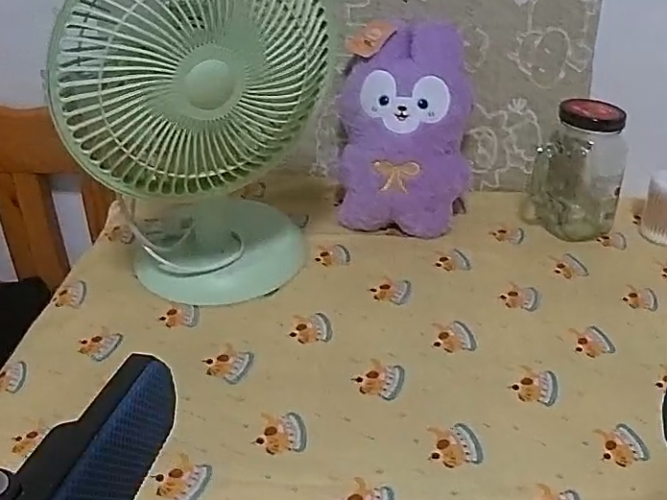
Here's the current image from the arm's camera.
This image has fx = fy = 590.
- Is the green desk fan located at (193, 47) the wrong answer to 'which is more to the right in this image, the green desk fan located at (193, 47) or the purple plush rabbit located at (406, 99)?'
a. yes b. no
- a. yes
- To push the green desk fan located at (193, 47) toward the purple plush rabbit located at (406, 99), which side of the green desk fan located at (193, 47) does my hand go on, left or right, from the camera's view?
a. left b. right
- a. left
